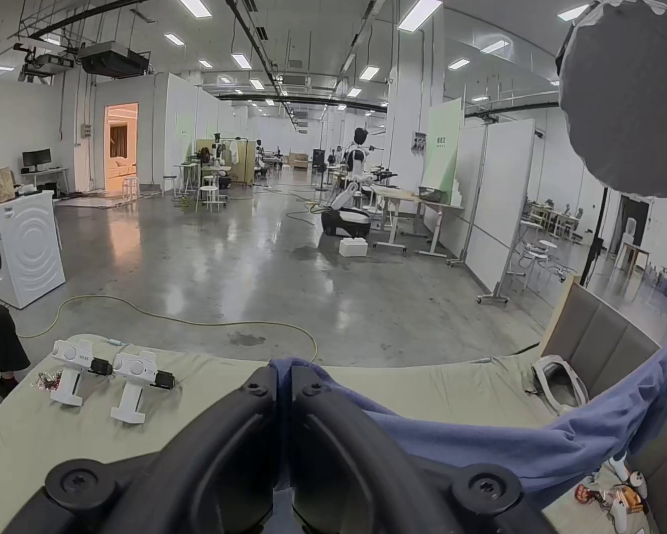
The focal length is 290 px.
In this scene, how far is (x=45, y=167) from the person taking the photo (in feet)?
12.593

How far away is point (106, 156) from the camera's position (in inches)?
195.33

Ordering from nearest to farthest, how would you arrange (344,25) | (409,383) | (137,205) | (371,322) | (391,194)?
(409,383), (371,322), (391,194), (137,205), (344,25)

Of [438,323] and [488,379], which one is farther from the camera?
[438,323]

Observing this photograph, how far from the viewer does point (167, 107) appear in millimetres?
4962

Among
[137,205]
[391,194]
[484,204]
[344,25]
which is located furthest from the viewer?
[344,25]

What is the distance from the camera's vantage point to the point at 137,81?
457.2 centimetres

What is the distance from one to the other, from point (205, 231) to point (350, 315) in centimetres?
243.2

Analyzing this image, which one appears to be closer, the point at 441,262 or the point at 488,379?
the point at 488,379

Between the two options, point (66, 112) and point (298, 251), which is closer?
point (298, 251)

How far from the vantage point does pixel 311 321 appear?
6.597 feet

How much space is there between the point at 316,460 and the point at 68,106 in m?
7.804

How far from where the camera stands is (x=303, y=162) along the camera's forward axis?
6.475 meters

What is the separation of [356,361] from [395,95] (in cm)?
533.1

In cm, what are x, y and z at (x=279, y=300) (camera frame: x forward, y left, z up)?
(222.6, 42.3, -27.0)

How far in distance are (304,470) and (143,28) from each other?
7.621 meters

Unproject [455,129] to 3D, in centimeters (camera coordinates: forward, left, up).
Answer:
(327.6, -165.7, 173.6)

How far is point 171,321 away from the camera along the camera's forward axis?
1.684m

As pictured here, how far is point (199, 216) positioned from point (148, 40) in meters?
4.762

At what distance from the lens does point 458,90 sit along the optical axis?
18.647 ft

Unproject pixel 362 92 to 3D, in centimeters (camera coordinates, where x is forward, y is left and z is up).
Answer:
(635.3, -88.1, 438.3)

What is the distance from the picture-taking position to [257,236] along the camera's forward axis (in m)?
3.630

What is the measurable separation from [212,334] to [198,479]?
1.820 m
